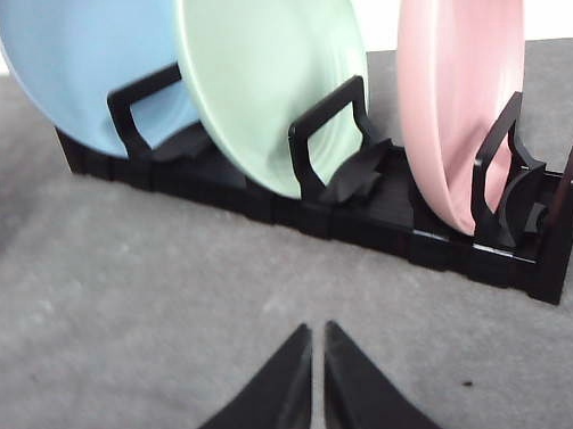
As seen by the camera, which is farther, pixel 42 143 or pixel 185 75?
pixel 42 143

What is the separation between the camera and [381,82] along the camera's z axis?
59.1cm

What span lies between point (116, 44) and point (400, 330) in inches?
13.61

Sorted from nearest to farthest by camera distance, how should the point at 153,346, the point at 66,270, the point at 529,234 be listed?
the point at 153,346, the point at 529,234, the point at 66,270

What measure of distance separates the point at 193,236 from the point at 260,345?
0.120 m

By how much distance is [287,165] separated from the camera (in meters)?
0.368

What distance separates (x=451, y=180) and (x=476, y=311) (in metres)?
0.079

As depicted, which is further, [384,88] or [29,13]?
[384,88]

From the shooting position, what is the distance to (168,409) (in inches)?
9.87

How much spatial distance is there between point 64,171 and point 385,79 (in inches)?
14.04

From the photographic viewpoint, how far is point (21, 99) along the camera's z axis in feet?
2.121

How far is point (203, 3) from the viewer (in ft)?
1.033

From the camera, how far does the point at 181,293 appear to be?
1.054 ft

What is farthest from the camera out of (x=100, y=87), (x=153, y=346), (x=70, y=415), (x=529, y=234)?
(x=100, y=87)

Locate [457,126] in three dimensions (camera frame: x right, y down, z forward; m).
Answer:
(0.114, -0.058, 0.337)

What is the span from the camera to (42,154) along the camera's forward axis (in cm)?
51.1

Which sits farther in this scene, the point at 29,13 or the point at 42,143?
the point at 42,143

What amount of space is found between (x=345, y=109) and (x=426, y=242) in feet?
0.485

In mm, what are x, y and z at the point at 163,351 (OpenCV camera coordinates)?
(-66, 74, 283)

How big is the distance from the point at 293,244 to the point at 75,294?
141mm

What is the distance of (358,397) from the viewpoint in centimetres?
8.8

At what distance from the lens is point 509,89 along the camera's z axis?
368mm

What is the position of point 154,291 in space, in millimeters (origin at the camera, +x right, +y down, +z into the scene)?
(-82, 48, 325)
